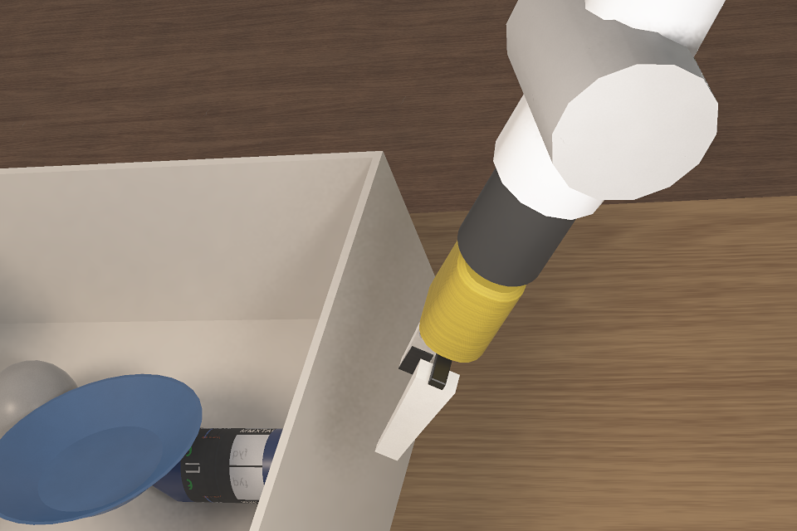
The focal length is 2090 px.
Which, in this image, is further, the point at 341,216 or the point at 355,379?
the point at 341,216

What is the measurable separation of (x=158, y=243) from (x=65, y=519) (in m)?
0.256

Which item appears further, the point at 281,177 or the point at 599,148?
the point at 281,177

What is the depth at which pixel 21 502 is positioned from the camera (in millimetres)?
1423

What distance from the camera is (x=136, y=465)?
143.2 centimetres

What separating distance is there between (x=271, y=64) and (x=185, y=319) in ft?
5.347

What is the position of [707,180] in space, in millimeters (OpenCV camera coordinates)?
(409, -112, 2755)

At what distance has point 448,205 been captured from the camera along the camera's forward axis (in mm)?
2868

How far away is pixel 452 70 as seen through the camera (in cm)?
306.1

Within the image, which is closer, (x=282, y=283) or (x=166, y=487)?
(x=166, y=487)

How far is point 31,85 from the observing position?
334.1 cm

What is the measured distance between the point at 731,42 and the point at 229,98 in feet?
2.517

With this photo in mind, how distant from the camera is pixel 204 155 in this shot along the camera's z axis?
3095mm

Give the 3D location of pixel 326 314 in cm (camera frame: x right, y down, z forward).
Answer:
(-4.6, 3.1, 132.6)

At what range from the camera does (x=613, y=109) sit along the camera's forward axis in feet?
3.064

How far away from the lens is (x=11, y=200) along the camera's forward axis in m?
1.543

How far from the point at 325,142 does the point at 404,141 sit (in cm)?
12.5

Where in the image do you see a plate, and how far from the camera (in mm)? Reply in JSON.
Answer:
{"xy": [95, 448], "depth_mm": 1465}
